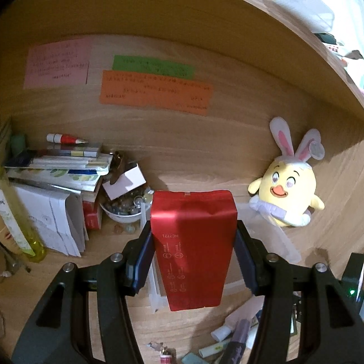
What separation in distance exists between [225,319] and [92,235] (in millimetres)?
278

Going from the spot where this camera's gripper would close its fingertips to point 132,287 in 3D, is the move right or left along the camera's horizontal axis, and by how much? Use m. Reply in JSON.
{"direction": "left", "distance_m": 0.032}

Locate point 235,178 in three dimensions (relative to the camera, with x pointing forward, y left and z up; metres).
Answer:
(0.452, -0.145, 0.010)

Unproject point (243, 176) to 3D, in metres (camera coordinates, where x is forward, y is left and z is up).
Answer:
(0.455, -0.170, 0.015)

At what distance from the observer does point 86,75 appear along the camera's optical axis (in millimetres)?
225

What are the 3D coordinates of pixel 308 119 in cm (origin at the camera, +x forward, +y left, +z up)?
(38.2, -36.8, 18.5)

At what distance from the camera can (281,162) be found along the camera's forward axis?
374mm

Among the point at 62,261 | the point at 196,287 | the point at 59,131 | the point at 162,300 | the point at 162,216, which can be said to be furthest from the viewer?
the point at 59,131

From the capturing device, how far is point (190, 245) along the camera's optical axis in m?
0.10

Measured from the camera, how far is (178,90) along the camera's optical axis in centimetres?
28.8

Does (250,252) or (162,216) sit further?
(162,216)

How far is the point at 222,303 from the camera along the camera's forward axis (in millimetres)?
228

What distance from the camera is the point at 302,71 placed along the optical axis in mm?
179

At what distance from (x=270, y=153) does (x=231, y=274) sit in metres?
0.33

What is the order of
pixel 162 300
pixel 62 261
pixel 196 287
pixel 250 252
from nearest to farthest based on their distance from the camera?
pixel 250 252 < pixel 196 287 < pixel 162 300 < pixel 62 261

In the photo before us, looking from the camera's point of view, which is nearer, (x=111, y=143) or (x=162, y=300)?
(x=162, y=300)

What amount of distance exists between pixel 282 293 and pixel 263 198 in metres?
0.40

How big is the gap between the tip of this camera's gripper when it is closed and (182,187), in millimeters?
293

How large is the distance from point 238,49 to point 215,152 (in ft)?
0.78

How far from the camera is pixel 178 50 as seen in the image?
241 mm

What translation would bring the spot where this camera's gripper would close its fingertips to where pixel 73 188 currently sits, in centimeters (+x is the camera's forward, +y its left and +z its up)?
(6.7, 15.5, 2.6)

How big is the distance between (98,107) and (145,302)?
338mm

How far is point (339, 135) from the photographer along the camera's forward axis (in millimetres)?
289

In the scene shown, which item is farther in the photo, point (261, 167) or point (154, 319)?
point (261, 167)

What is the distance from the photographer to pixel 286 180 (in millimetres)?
353

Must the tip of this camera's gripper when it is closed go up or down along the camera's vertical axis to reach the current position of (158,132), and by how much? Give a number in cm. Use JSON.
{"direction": "up", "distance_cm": 13.2}

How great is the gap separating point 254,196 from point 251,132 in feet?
0.61
